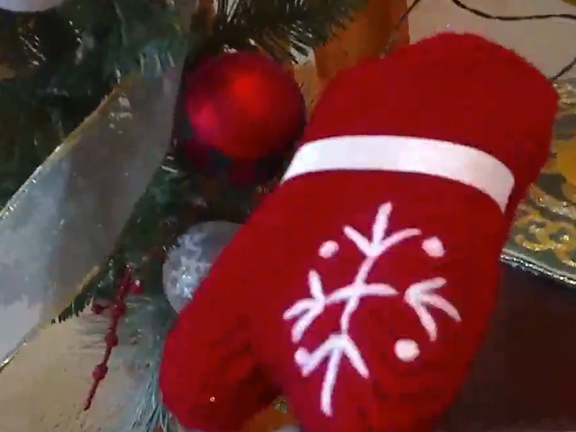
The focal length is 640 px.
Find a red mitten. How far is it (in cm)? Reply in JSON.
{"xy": [352, 298], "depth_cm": 10.3}
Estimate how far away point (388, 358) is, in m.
0.098
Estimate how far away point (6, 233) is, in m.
0.336
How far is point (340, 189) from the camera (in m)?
0.117
